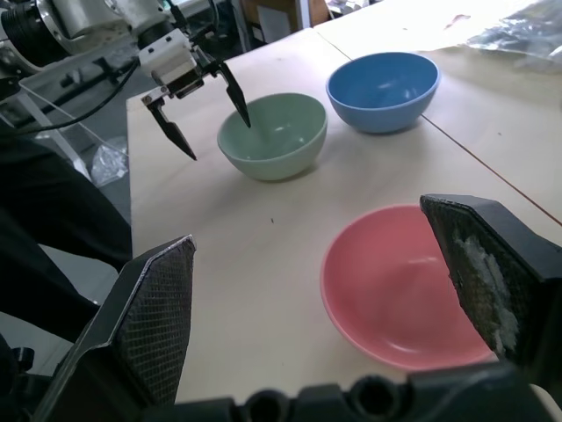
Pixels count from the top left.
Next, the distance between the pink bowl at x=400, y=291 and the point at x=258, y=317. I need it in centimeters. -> 11.8
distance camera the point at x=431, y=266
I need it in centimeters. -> 28.6
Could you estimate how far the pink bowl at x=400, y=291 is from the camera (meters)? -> 0.278
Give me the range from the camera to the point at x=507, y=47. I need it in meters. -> 0.432
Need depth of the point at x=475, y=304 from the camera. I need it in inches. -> 3.0
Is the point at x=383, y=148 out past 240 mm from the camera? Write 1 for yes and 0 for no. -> 1
